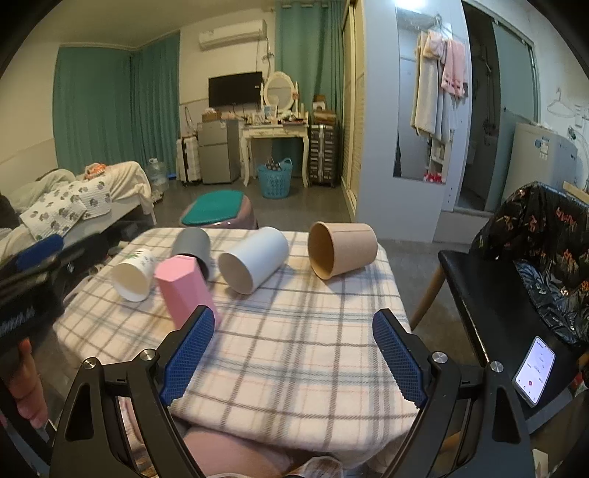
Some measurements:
Seen from the camera, of pixel (x=180, y=133) and pixel (x=241, y=129) the further one is pixel (x=180, y=133).
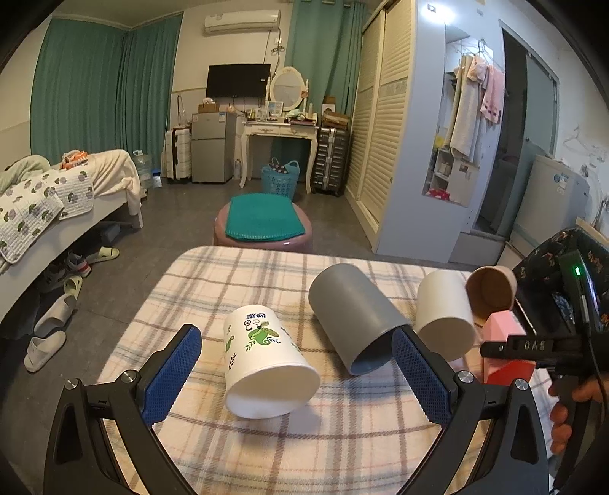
Seen from the camera, of pixel (x=179, y=171) and pixel (x=211, y=355) the further one is pixel (x=179, y=171).
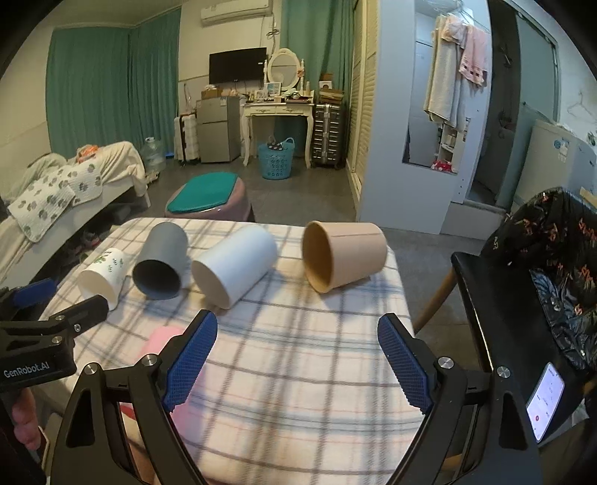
Seen from the camera, of pixel (x=190, y=156) and pixel (x=359, y=160) the further one is pixel (x=190, y=156).
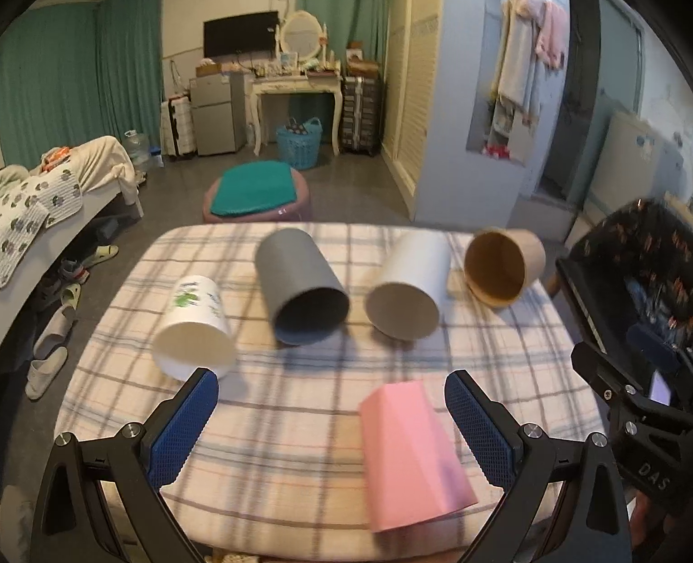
Seen from the camera, of pixel (x=502, y=315) and pixel (x=513, y=174) the further one is pixel (x=513, y=174).
